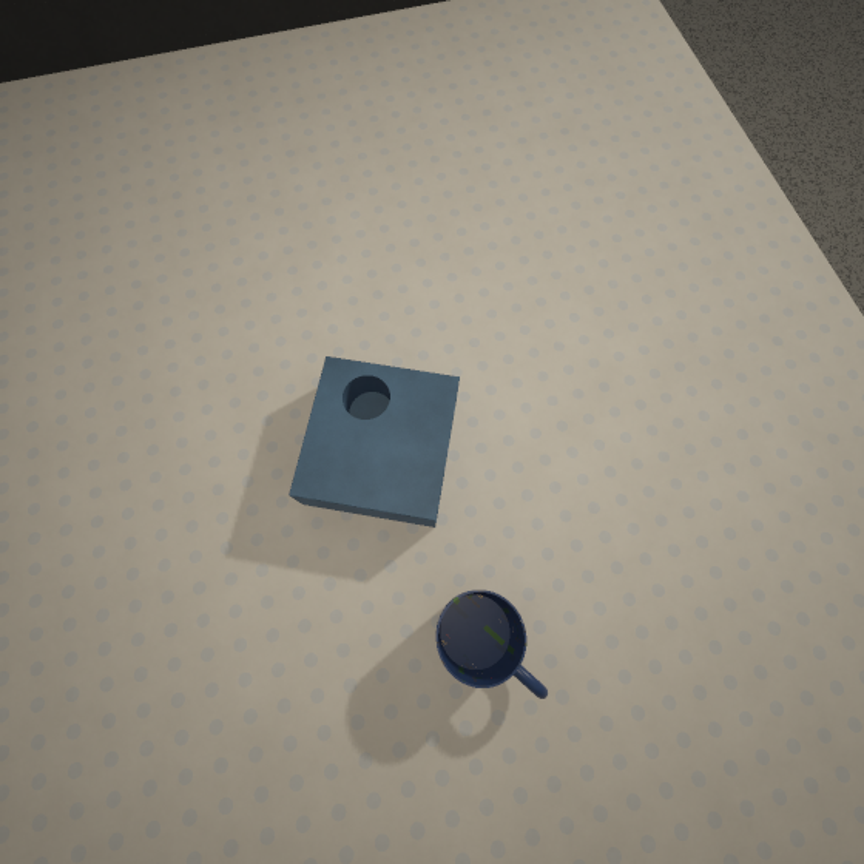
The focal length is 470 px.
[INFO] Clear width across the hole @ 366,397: 4 cm
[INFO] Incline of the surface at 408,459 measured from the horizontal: 0°
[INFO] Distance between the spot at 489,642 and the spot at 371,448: 20 cm
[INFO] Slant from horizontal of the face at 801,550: 0°
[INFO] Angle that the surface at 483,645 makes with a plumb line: 90°
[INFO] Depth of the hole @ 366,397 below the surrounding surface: 4 cm
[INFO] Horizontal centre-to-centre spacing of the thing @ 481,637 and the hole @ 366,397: 23 cm
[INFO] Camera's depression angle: 72°
